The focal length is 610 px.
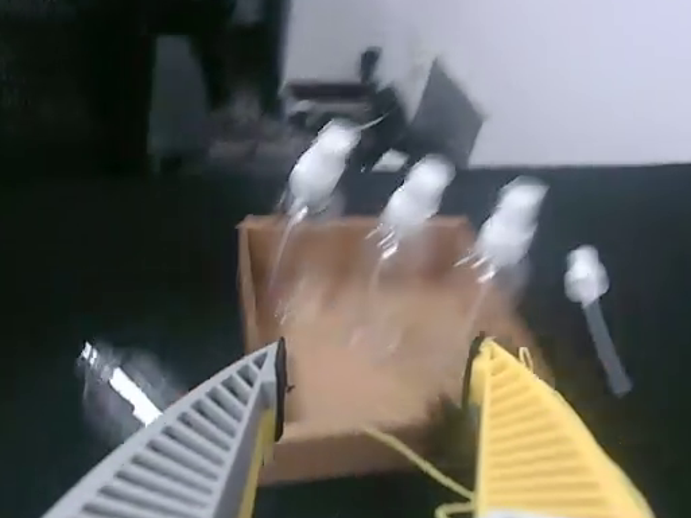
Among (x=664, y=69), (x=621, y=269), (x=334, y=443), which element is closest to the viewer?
(x=334, y=443)

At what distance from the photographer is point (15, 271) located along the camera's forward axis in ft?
1.27

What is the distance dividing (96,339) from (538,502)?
1.074ft

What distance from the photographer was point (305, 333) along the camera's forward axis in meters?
0.39

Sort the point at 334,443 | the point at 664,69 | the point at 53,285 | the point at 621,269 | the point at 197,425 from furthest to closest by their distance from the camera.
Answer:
the point at 664,69 → the point at 621,269 → the point at 53,285 → the point at 334,443 → the point at 197,425

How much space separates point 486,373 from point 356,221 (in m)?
0.26

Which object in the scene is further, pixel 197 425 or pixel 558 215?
pixel 558 215

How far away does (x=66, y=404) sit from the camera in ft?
1.09

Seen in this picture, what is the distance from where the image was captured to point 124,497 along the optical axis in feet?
0.28

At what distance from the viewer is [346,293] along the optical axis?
41.1 centimetres

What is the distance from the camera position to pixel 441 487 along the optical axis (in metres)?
0.33

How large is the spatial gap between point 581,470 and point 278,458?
0.781 feet

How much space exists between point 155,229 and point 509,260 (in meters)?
0.24

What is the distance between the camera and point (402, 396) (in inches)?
14.43

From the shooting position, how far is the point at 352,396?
0.36 m

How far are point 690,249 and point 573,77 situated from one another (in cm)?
58.8

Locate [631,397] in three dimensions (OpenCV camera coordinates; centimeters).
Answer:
(18.3, 8.9, 39.7)

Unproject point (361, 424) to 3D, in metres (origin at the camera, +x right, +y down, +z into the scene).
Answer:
(0.008, 0.082, 0.306)

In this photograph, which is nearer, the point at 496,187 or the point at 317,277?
the point at 317,277

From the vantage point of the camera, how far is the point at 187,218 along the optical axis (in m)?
0.44

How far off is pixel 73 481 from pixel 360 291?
0.20 m

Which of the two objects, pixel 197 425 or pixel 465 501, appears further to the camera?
pixel 465 501

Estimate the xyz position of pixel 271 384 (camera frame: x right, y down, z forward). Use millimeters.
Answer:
(-14, 24, 118)
